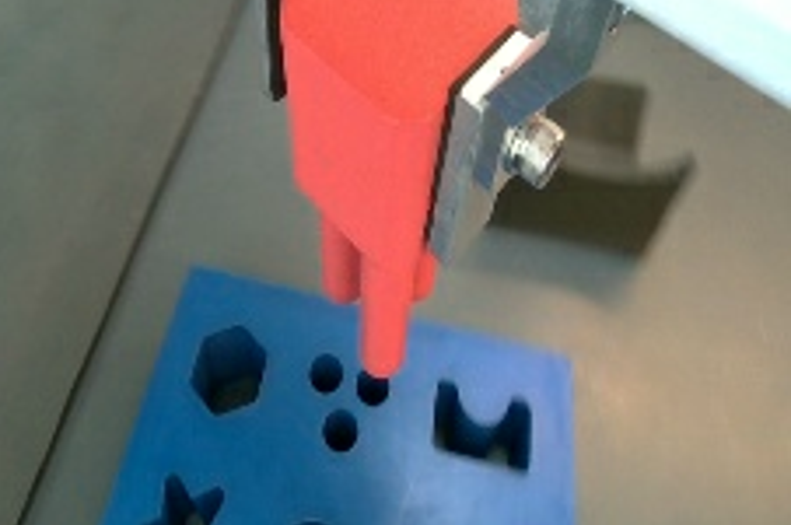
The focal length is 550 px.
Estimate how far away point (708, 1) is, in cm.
6.1
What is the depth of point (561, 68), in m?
0.10
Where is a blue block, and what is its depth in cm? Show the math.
Pixel: (442, 491)
Endpoints: (117, 483), (572, 483)
Apparent span = 572 - 117 = 455 px
Real span ≈ 23.1 cm
Depth = focal length × real span / apparent span = 550 × 23.1 / 455 = 27.9 cm
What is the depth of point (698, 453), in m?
0.33
